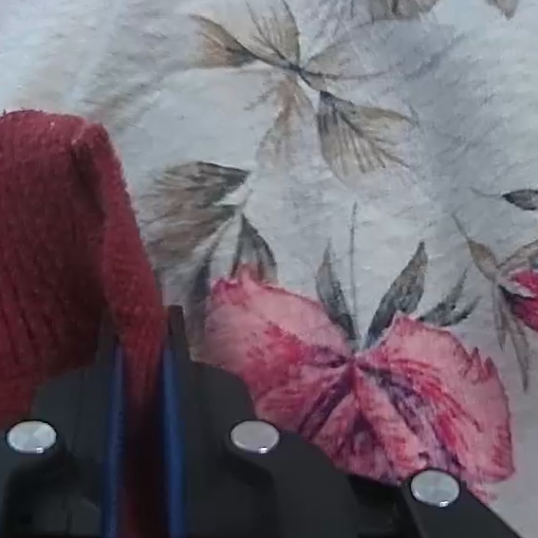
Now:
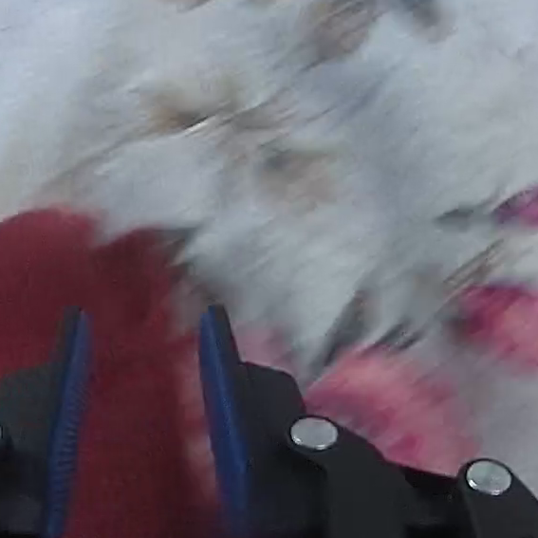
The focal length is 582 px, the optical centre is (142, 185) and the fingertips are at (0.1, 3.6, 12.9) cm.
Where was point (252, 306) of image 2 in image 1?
[307, 262]
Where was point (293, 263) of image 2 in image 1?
[351, 222]
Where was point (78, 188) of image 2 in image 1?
[121, 116]
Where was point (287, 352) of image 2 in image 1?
[342, 313]
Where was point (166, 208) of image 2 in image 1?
[217, 146]
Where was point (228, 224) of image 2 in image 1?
[284, 173]
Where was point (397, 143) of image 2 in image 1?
[463, 112]
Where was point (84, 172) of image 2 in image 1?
[128, 99]
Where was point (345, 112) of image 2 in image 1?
[409, 73]
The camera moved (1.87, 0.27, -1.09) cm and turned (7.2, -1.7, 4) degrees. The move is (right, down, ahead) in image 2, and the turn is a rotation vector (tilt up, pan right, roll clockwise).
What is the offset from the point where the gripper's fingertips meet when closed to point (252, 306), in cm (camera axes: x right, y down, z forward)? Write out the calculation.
Match in image 1: (307, 262)
Lens distortion: small
With the camera's turn undone = (307, 262) rotated by (-7.2, 1.7, -4) degrees = (338, 326)
Parallax in x = 338 - 252 = 86 px
Pixels from centre = 338 - 142 = 196 px
Depth = (focal length * move right - pixels from centre * move ahead) / parallax = (582 * 1.87 - 196 * (-1.09)) / 86 = (1088.34 - (-213.64)) / 86 = 1301.98 / 86 = 15.1 cm
Right of the camera = (x - centre x) * depth / focal length = (252 - 142) * 15.1 / 582 = 2.9 cm
Down from the camera = (y - centre y) * depth / focal length = (306 - 185) * 15.1 / 582 = 3.1 cm
Offset = (right, down, depth) - fingertips = (2.9, 3.1, 15.1) - (0.1, 3.6, 12.9) = (2.8, -0.5, 2.2) cm
Between the fingers? no
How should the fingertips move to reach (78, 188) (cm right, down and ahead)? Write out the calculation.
Match in image 1: (121, 116)
Lens distortion: small
With the camera's turn undone = (121, 116) rotated by (-7.2, 1.7, -4) degrees = (136, 190)
Parallax in x = 136 - 78 = 58 px
Pixels from centre = 136 - 142 = -6 px
Depth = (focal length * move right - pixels from centre * move ahead) / parallax = (582 * 1.87 - (-6) * (-1.09)) / 58 = (1088.34 - 6.54) / 58 = 1081.8 / 58 = 18.7 cm
Right of the camera = (x - centre x) * depth / focal length = (78 - 142) * 18.7 / 582 = -2.1 cm
Down from the camera = (y - centre y) * depth / focal length = (188 - 185) * 18.7 / 582 = 0.1 cm
Offset = (right, down, depth) - fingertips = (-2.1, 0.1, 18.7) - (0.1, 3.6, 12.9) = (-2.2, -3.5, 5.8) cm
Between the fingers? no
